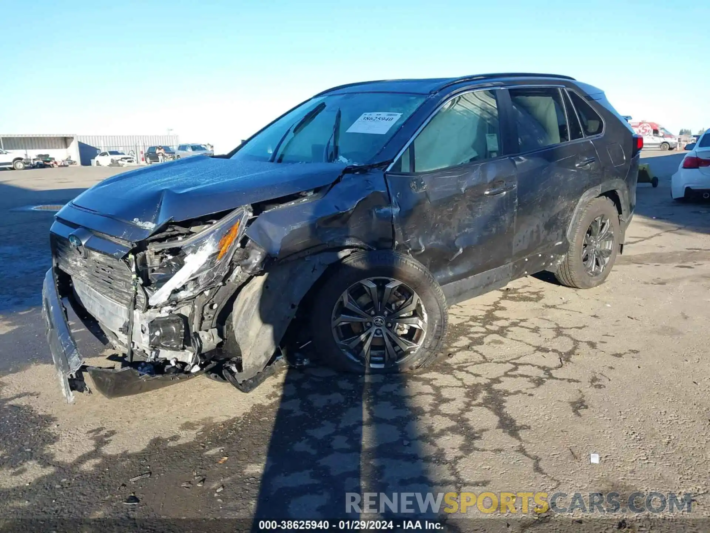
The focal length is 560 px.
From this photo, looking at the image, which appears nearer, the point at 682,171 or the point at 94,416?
the point at 94,416

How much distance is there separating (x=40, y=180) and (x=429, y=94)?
2672cm

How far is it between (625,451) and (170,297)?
256 cm

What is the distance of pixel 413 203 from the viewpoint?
3.83 m

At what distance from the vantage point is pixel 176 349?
10.4ft

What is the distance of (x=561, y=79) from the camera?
5.26 metres

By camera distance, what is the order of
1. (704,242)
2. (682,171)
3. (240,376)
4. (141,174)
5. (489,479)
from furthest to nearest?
(682,171), (704,242), (141,174), (240,376), (489,479)

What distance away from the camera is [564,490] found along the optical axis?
8.63 ft

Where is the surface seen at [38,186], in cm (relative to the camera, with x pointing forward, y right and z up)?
(2167, -1227, 309)

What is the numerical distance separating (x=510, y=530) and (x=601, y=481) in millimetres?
606

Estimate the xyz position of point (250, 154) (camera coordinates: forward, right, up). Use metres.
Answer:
(4.82, -0.90, 0.96)

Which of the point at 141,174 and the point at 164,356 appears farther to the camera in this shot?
the point at 141,174

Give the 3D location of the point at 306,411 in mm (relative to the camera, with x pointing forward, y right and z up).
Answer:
(3416, -295, -886)

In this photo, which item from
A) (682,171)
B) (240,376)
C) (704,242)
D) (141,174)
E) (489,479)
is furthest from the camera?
(682,171)

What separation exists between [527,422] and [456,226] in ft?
4.86

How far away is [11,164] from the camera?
40.4 meters

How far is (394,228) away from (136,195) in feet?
5.39

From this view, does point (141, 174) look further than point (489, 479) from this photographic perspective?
Yes

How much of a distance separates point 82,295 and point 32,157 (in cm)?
4761

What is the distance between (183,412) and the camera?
349 centimetres

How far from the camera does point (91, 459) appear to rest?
302 centimetres

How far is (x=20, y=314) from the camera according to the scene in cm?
548

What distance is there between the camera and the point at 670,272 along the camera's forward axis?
627 centimetres
